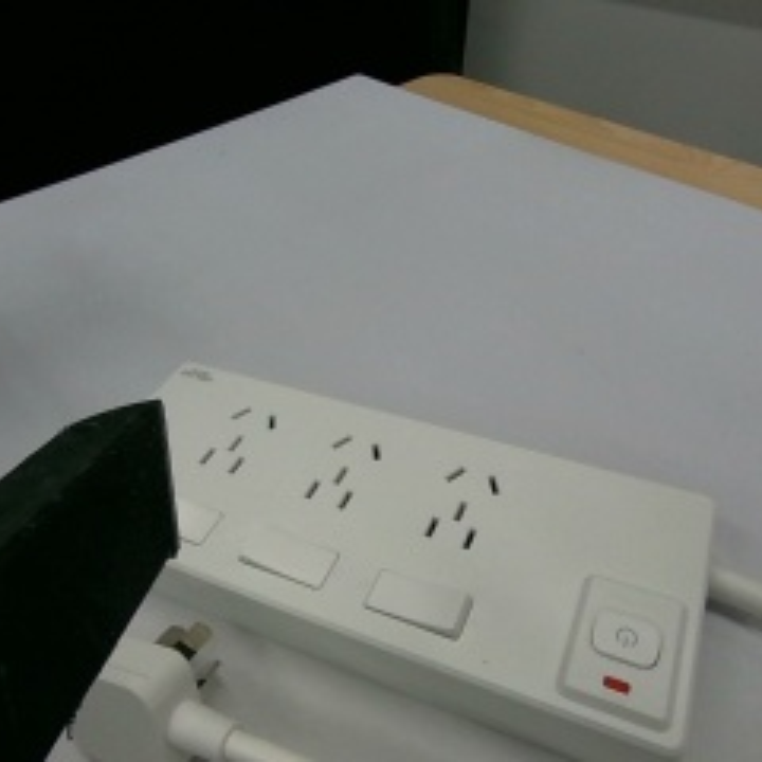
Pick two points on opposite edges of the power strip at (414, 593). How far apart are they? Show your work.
Actual size ≈ 8.8 cm
Endpoints: (391, 686), (457, 431)
Apparent size = sqrt((457 - 391)^2 + (686 - 431)^2) = 263 px
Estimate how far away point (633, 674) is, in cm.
17.9
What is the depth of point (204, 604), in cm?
22.4
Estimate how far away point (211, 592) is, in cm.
21.5
